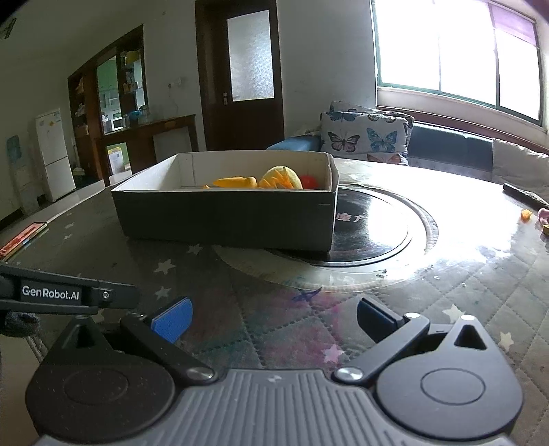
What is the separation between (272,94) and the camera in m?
2.240

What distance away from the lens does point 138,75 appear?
252.1 centimetres

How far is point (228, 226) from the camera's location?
0.912ft

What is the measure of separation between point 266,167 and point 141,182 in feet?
0.687

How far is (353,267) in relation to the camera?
0.836 ft

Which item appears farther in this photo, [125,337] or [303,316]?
[303,316]

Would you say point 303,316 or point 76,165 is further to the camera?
point 76,165

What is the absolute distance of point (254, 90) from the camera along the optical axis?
231.0cm

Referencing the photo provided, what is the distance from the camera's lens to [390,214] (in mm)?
353

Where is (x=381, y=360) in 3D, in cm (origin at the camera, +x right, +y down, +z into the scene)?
(3.0, 3.4, 6.1)

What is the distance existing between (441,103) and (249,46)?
6.550ft

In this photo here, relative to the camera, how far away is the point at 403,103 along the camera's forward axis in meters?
2.022

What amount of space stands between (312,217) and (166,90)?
9.436 ft

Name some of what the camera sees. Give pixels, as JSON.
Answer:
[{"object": "round glass turntable", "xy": [371, 237]}, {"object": "red book", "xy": [21, 240]}]

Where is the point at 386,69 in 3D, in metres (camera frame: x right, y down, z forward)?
(1.149, -1.740, 2.016)

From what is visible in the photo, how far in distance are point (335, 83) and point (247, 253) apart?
1.986m

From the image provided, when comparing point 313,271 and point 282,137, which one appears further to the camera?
point 282,137

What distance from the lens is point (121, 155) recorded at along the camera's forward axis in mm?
3889
